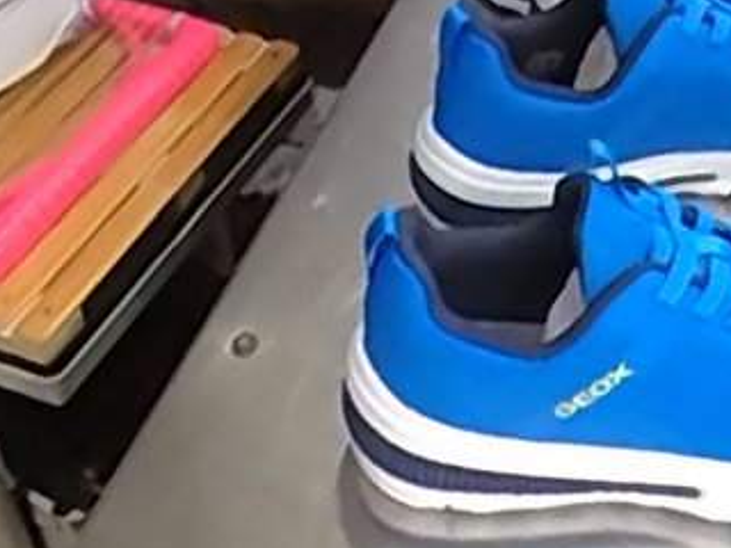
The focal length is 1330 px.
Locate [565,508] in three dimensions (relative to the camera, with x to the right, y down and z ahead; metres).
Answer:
(0.076, 0.089, 0.503)

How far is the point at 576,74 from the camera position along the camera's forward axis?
0.591 metres

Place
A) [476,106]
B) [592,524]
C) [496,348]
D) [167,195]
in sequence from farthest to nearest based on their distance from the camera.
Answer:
[167,195]
[476,106]
[592,524]
[496,348]

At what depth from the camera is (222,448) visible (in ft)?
1.796

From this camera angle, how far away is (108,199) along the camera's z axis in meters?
1.020

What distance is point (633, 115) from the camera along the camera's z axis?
588 mm

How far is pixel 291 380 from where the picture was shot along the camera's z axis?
57.0 centimetres

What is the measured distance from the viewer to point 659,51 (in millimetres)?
567

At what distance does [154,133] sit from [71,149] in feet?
0.211

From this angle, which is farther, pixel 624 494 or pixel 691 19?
pixel 691 19

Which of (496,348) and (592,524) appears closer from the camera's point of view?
(496,348)

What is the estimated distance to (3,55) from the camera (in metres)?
1.095

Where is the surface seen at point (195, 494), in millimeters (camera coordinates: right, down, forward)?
(-66, 86, 529)

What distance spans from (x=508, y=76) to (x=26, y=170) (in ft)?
1.952

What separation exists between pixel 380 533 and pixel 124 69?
2.180 ft

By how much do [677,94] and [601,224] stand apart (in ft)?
0.530

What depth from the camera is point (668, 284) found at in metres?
0.451

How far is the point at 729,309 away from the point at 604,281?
1.98 inches

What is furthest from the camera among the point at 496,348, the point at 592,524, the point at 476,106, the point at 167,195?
the point at 167,195

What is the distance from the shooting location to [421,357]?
1.556 feet

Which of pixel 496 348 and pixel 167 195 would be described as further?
pixel 167 195

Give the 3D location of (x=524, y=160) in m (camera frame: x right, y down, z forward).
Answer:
(0.069, -0.049, 0.570)
